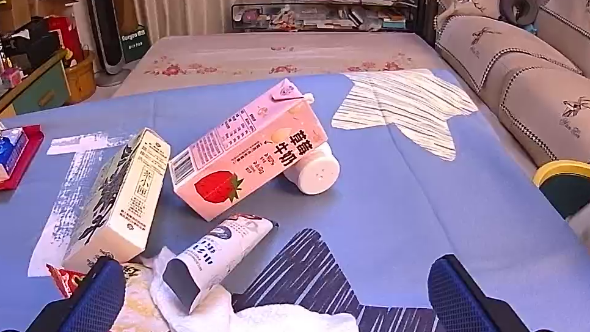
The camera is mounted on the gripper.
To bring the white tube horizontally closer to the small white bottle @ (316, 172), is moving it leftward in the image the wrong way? Yes.
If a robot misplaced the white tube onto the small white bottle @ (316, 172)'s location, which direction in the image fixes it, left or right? Left.
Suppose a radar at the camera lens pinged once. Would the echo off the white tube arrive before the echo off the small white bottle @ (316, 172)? Yes.
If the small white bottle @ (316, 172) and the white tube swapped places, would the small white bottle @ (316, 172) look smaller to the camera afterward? No.
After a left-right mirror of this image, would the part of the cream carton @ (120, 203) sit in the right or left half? Right.
